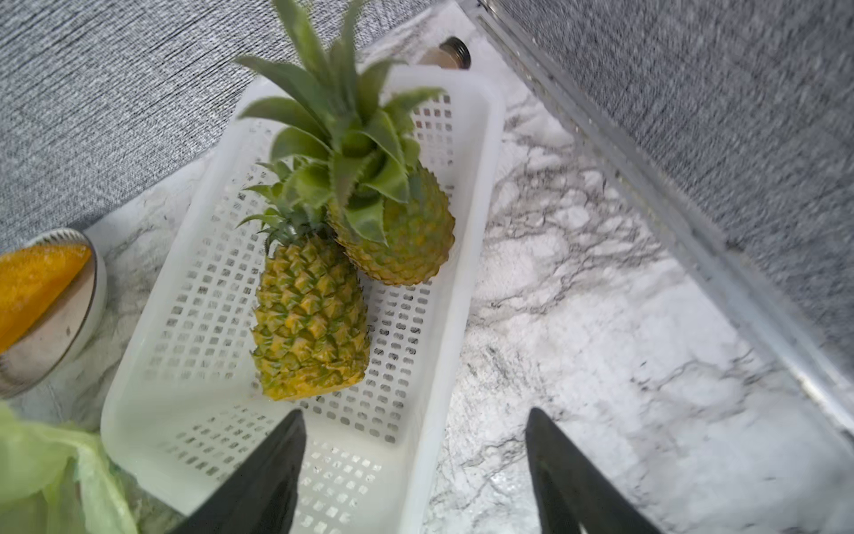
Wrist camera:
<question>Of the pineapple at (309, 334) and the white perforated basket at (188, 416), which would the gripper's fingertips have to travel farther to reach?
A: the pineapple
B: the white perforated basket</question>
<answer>B</answer>
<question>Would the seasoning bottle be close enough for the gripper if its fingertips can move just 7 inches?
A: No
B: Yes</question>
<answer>A</answer>
